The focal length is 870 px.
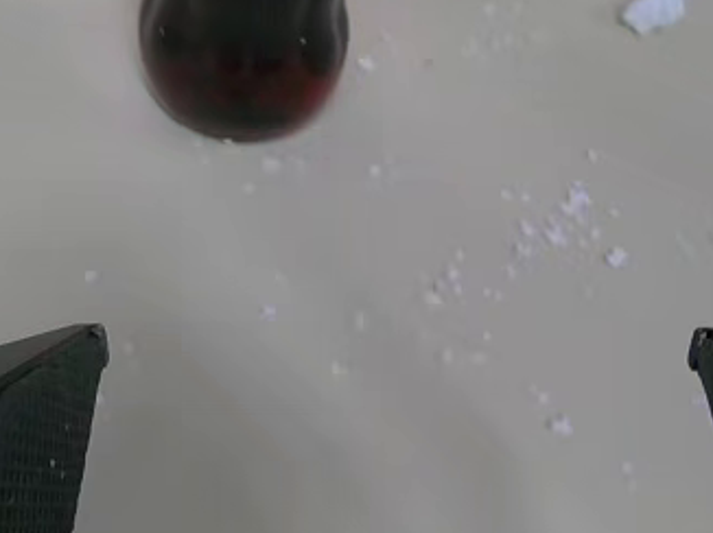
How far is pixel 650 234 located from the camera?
0.236m

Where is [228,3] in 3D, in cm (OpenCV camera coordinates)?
(-3.0, -6.2, 20.4)

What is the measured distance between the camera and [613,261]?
22.9cm

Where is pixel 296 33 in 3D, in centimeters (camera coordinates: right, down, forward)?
(-1.5, -5.8, 21.7)

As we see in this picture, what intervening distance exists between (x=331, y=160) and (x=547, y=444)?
0.305 feet

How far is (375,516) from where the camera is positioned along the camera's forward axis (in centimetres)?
17.9

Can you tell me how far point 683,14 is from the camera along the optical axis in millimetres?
295

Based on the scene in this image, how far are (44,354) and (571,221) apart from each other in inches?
6.88

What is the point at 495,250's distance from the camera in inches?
8.87

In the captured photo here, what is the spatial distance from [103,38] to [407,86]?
88 millimetres

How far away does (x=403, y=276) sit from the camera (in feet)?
0.707

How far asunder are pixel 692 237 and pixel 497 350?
0.071m

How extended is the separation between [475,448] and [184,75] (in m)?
0.118

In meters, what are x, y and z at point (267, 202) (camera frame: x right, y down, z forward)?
(-0.023, -0.016, 0.222)

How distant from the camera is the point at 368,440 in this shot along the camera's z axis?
0.189 m

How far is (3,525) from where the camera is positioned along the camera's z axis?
70mm

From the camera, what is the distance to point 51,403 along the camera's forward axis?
0.084 m
